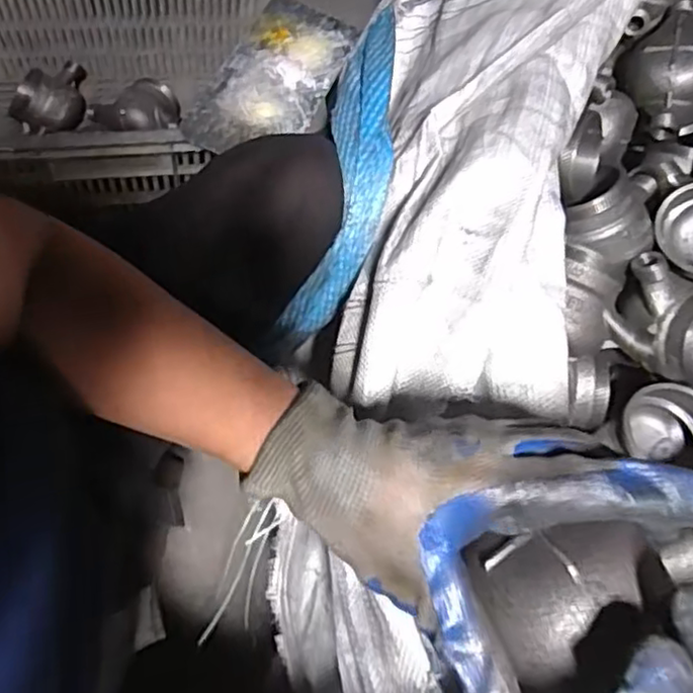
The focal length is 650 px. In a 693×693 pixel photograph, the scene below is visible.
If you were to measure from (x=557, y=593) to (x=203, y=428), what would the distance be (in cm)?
15.7

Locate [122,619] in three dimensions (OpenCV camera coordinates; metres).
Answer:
(-0.127, 0.147, 0.394)

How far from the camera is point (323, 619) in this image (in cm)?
58.6

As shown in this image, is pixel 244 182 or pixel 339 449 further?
pixel 244 182

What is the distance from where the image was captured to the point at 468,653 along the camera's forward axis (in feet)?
0.944

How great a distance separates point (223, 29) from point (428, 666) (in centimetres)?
79.5

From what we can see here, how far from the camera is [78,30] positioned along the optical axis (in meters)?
0.822

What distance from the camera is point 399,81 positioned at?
0.638m

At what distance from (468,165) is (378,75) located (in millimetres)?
130

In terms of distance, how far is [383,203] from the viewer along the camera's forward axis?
472mm

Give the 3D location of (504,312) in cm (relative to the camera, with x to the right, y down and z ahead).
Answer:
(9.2, -2.4, 40.4)

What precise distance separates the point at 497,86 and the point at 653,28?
0.289 metres

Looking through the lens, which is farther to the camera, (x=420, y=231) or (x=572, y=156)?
(x=572, y=156)

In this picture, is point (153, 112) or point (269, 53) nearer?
point (269, 53)

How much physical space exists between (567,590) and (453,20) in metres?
0.469

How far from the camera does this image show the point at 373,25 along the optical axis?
1.721 ft

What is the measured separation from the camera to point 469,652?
0.287m

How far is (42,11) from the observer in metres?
0.777

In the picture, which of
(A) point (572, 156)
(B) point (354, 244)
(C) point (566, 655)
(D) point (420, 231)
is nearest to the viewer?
(C) point (566, 655)

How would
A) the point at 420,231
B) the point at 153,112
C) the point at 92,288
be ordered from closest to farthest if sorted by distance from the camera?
the point at 92,288 < the point at 420,231 < the point at 153,112

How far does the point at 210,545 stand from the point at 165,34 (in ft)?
2.187

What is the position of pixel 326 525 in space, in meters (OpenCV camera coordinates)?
(-0.010, 0.071, 0.296)

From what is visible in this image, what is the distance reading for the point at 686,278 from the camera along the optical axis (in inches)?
22.54
